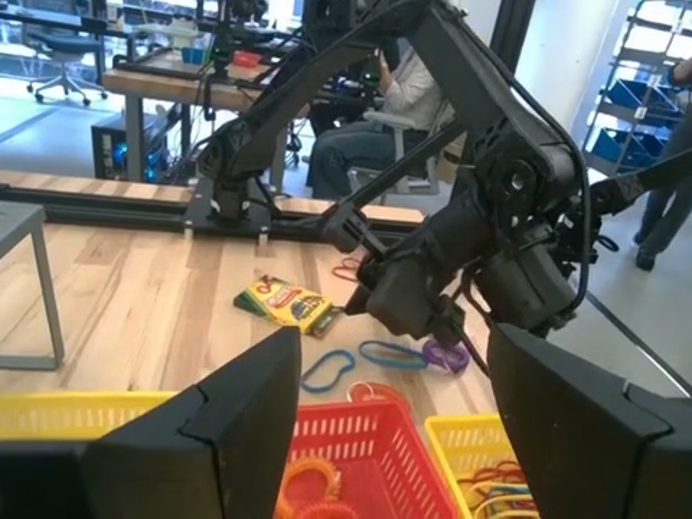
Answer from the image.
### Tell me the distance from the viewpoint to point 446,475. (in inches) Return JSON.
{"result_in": 12.2}

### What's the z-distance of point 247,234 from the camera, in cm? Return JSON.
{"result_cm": 70.5}

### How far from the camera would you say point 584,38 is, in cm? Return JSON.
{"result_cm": 362.9}

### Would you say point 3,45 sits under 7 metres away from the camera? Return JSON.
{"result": true}

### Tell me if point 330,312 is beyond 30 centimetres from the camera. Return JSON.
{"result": true}

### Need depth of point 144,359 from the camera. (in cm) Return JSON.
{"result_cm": 44.9}

